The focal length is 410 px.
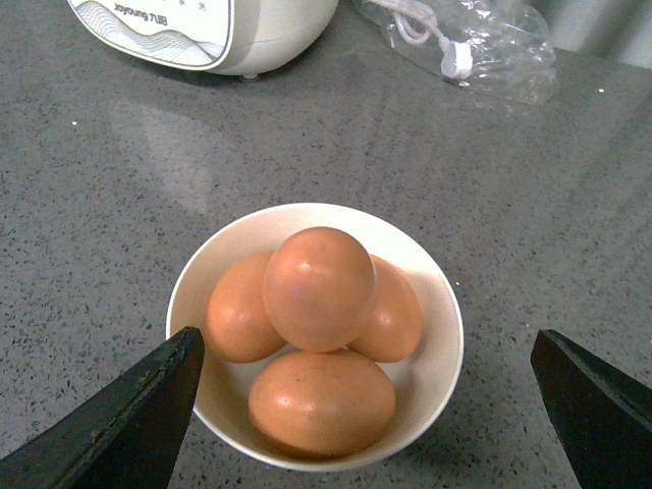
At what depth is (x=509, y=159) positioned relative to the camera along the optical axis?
0.33 meters

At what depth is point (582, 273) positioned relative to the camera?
0.832 ft

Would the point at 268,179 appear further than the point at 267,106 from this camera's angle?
No

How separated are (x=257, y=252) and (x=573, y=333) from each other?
179 mm

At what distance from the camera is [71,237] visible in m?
0.23

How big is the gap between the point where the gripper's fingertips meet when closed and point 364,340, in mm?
70

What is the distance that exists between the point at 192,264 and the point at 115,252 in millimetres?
87

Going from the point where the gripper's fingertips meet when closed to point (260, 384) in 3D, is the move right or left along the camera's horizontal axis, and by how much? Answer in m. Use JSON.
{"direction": "left", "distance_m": 0.033}

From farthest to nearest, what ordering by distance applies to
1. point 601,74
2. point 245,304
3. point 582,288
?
point 601,74, point 582,288, point 245,304

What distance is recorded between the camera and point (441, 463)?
0.573ft

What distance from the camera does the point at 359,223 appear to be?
0.20 metres

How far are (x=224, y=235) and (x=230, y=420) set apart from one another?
0.08m

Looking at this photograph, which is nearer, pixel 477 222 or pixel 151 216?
pixel 151 216

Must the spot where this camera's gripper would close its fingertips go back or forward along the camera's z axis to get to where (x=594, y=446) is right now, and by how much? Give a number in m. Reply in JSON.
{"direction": "back", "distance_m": 0.021}

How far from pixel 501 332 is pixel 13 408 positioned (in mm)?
235

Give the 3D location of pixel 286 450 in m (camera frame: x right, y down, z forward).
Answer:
(-0.014, 0.068, 0.137)

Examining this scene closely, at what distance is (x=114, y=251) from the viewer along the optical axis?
22.9 centimetres

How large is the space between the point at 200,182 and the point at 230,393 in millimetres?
155

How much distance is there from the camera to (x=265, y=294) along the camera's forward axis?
5.71 inches

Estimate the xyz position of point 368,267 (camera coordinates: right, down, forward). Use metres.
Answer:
(0.014, 0.006, 0.140)

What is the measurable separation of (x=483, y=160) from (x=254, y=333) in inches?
9.62

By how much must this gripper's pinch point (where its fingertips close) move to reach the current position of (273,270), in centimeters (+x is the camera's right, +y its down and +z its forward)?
(-2.6, -1.5, 3.7)

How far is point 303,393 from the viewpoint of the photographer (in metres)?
0.14

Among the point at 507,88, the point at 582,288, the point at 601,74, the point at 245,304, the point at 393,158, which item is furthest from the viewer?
the point at 601,74

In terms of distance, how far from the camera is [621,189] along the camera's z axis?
31.5 cm

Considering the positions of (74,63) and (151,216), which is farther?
(74,63)

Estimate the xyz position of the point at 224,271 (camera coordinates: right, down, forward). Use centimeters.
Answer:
(-4.5, 1.0, 18.1)
